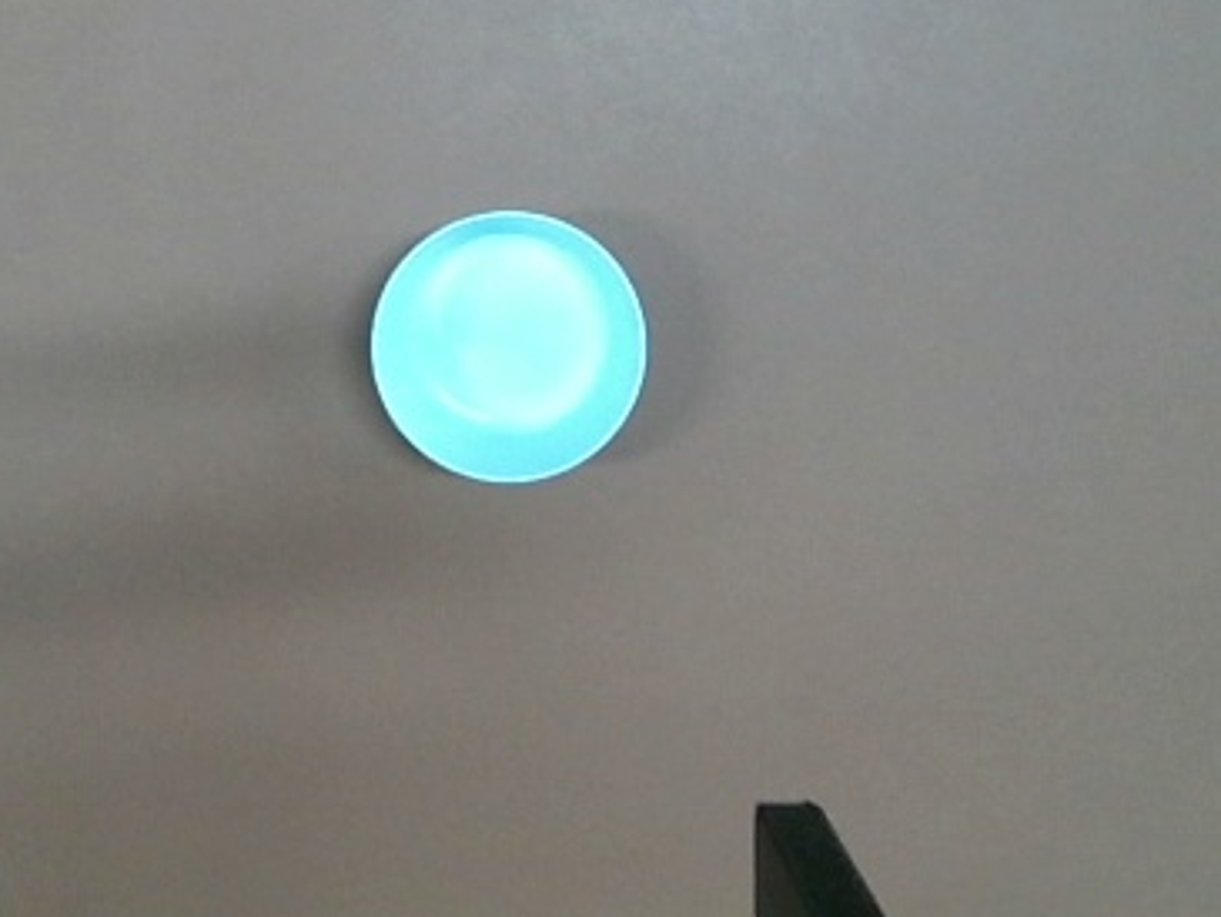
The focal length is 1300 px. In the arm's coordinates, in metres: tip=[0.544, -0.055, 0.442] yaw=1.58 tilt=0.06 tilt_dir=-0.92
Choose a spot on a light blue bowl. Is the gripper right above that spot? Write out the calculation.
Light blue bowl: at (506, 336)
Where the gripper would land: (477, 336)
Offset right in the image ≈ 0.013 m
Offset up in the image ≈ -0.001 m
Image right, in the arm's axes = (cos(yaw), sin(yaw)) = (cos(1.58), sin(1.58)) = (-0.009, 1.000)
Image up, in the arm's axes = (-sin(yaw), cos(yaw)) = (-1.000, -0.009)
Move = offset right × image right + offset up × image up = 0.013 × (-0.009, 1.000) + (-0.001) × (-1.000, -0.009) = (0.001, 0.013) m
New position = tip + move = (0.544, -0.055) + (0.001, 0.013) = (0.545, -0.042) m
Length of the move = √(0.001² + 0.013²) = 0.013 m
Lined up (within 0.02 m)? 0.013 < 0.02, so yes
